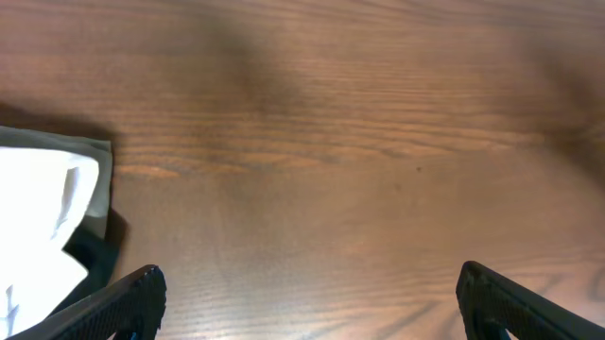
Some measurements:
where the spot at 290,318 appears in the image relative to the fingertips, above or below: below
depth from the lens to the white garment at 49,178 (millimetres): 220
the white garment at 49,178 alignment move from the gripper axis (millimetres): 184 left and 29 down
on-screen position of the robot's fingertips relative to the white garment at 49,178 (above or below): below
